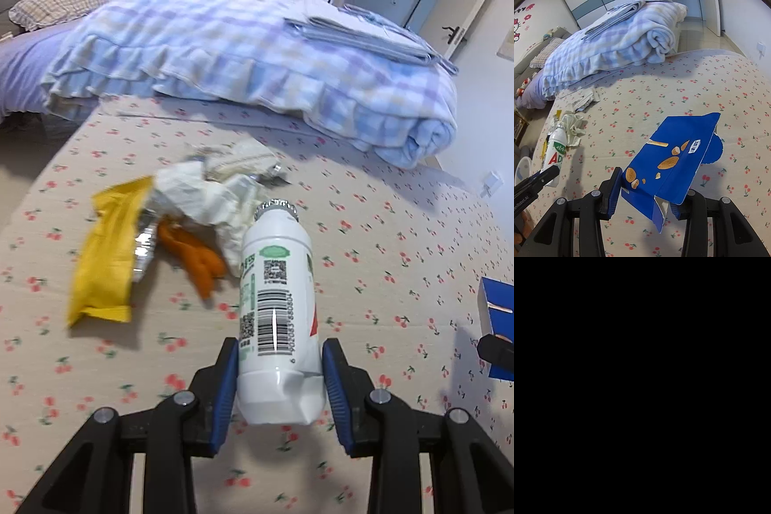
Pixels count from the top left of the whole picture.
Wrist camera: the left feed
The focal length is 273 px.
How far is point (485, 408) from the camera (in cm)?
20.4
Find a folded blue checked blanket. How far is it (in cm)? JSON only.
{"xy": [248, 61], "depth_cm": 25.0}
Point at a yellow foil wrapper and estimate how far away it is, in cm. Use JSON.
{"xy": [109, 261], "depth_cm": 13.8}
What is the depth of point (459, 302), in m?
0.272
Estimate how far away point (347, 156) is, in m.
0.355
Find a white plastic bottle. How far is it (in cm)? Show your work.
Position in the image: (277, 309)
Edge pixels: (239, 312), (316, 312)
Size in pixels = 316 - 239 = 77 px
Physical size: about 3.3 cm
Depth = focal length * physical size / size in pixels = 273 * 3.3 / 77 = 11.7 cm
